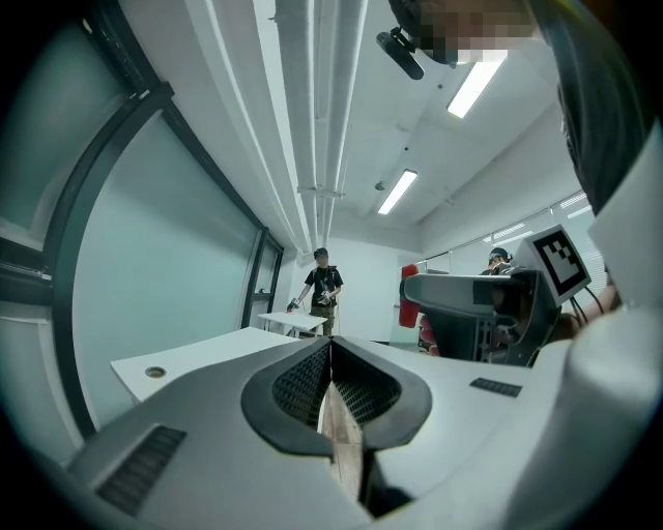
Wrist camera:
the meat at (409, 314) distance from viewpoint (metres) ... 0.120
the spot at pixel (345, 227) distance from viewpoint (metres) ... 4.069
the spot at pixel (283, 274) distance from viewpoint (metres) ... 2.708
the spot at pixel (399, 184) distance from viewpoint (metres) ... 2.137
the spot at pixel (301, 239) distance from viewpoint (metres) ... 2.822
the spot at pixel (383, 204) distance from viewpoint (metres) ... 2.731
